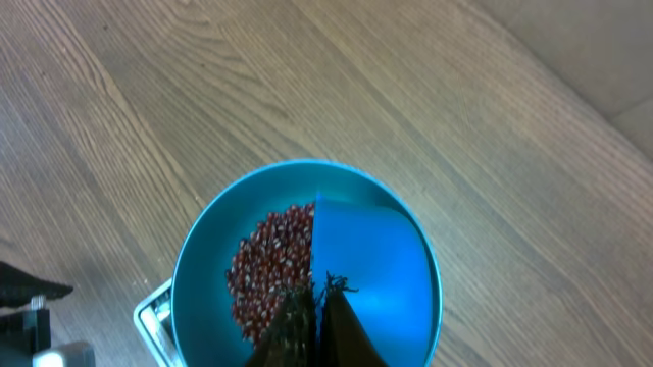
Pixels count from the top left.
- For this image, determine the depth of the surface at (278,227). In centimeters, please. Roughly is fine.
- Maybe 26cm.
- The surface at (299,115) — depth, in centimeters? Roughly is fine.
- It's roughly 34cm from the lens.
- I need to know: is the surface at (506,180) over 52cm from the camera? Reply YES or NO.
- NO
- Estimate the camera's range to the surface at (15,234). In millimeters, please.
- Depth: 314mm.
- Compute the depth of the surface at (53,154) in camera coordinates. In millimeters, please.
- Approximately 333mm.
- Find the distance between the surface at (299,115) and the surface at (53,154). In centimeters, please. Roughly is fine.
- 25cm or so.
